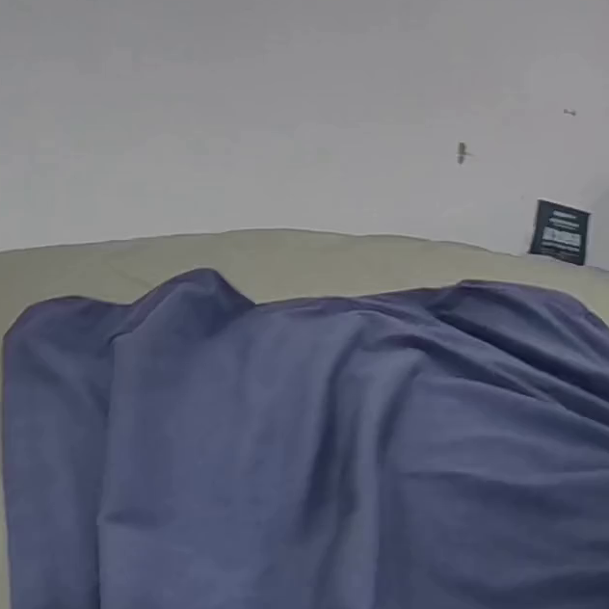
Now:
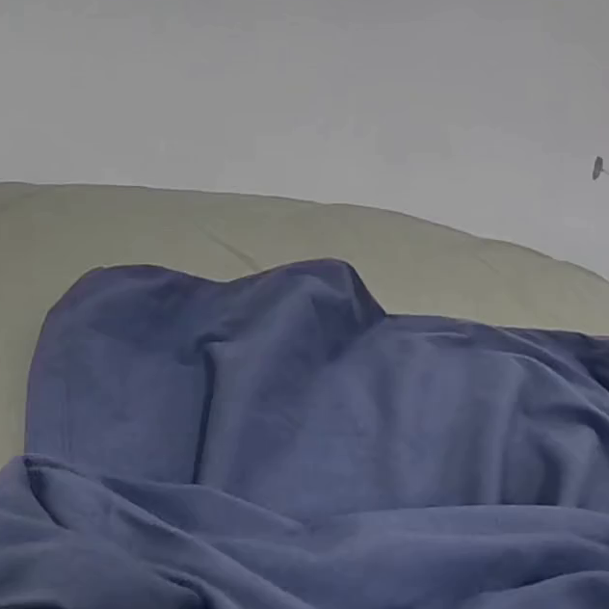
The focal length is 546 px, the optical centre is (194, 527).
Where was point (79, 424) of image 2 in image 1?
[31, 396]
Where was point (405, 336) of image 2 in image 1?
[267, 316]
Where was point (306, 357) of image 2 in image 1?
[184, 335]
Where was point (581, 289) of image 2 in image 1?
[458, 261]
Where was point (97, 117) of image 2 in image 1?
[18, 190]
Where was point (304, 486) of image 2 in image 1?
[181, 405]
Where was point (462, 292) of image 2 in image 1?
[329, 279]
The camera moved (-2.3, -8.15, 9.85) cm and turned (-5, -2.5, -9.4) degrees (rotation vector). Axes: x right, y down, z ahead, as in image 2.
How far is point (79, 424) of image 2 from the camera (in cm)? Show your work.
Same point in image 1: (31, 396)
Lens distortion: too large to triangulate
Depth: about 22.2 cm
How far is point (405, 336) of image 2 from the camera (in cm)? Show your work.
Same point in image 1: (267, 316)
Lens distortion: too large to triangulate
Depth: about 31.6 cm
